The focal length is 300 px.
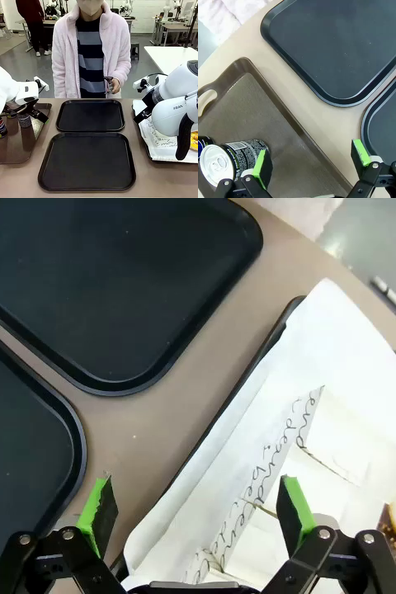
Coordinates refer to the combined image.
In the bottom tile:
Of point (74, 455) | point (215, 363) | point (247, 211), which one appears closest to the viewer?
point (74, 455)

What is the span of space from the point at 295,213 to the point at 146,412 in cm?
31.9

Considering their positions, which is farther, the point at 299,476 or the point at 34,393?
the point at 34,393

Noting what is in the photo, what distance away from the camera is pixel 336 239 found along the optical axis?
126.9 centimetres

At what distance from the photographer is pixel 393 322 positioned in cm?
31.7

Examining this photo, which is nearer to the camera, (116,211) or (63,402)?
(63,402)

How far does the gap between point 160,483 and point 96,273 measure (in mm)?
210

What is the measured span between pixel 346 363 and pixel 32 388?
0.30 meters

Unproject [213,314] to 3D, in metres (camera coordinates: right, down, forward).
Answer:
(0.015, -0.078, 0.280)

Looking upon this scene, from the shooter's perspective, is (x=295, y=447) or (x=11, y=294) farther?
(x=11, y=294)

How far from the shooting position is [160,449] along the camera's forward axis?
0.25 m

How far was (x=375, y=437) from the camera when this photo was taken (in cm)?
22.9

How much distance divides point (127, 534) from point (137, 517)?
18mm

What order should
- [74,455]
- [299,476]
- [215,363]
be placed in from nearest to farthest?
[299,476], [74,455], [215,363]

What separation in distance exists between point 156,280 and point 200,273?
45 millimetres

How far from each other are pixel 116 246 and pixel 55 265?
2.61 inches

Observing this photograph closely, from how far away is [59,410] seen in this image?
240mm

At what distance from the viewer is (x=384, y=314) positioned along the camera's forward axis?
0.32 metres

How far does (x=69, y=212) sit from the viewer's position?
11.02 inches

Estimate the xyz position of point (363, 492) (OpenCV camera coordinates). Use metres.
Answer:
(0.138, 0.080, 0.213)

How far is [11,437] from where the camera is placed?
0.747 ft

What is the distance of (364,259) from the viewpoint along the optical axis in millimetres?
1277

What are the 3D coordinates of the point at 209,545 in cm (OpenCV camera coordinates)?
(0.9, 10.9, 19.9)
